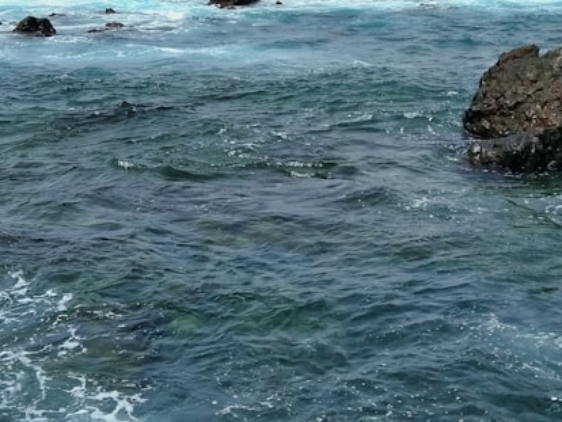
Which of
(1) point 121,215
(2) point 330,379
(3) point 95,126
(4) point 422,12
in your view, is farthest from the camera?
(4) point 422,12

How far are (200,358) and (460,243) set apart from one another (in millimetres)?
7281

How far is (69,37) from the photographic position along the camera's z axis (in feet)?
177

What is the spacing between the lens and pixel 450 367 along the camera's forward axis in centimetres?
1613

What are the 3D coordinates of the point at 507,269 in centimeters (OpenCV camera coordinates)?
(464, 118, 1994)

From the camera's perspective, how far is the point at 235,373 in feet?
53.3

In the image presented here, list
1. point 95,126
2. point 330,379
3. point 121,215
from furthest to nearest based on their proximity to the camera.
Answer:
point 95,126 > point 121,215 > point 330,379

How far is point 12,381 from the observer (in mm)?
16032

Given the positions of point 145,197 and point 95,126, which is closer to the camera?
point 145,197

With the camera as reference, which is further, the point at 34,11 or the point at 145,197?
the point at 34,11

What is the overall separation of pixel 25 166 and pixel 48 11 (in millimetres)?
43694

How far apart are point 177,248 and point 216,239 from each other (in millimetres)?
1007

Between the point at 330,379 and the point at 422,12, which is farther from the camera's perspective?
the point at 422,12

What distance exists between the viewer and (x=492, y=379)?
51.5 ft

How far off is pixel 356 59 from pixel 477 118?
641 inches

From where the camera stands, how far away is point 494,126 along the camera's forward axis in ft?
95.6

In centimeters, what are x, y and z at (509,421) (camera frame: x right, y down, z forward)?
(337, 307, 1453)

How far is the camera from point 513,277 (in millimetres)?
19539

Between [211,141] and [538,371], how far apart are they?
53.7ft

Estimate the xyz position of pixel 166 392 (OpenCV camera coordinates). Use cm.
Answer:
(-178, 281, 1565)

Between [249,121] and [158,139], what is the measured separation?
3.60 m

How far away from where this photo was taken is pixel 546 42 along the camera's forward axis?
5166 cm

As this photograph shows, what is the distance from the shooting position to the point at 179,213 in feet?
78.1
